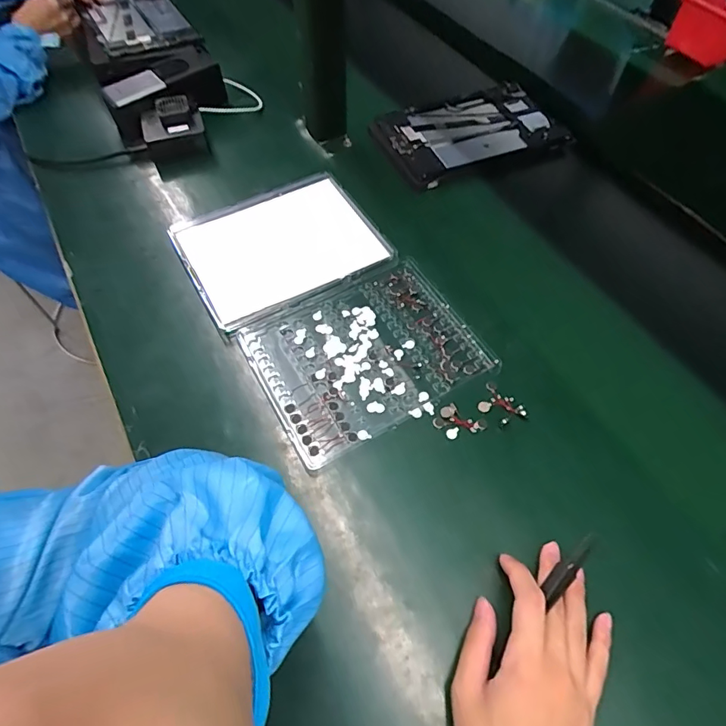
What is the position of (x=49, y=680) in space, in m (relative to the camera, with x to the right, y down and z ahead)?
(-0.121, 0.123, 0.179)

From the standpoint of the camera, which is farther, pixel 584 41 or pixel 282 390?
pixel 584 41

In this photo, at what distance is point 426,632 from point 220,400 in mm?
264

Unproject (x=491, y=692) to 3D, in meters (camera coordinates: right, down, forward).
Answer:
(0.082, 0.210, 0.294)

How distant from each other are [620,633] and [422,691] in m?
0.151

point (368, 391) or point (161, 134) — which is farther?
point (161, 134)

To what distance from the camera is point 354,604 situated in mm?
350

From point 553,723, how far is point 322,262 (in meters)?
0.631

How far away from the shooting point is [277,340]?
47.4 centimetres

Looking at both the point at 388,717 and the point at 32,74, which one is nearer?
the point at 388,717

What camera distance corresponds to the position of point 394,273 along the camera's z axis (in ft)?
1.692

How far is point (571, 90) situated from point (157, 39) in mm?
1206

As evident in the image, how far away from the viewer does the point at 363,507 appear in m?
0.392

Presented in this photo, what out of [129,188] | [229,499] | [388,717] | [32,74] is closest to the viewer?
[229,499]

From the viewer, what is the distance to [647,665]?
0.328 metres

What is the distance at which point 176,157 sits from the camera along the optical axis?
24.64 inches

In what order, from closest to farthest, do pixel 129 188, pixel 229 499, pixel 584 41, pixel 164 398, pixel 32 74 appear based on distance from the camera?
pixel 229 499 < pixel 164 398 < pixel 129 188 < pixel 32 74 < pixel 584 41

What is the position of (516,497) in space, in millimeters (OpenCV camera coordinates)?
(130, 114, 392)

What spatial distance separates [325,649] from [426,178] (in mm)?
542

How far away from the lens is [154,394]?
1.463 feet

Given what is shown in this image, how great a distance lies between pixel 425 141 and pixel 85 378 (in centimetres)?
130.2

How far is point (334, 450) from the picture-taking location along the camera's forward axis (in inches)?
16.22

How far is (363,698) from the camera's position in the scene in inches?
12.55
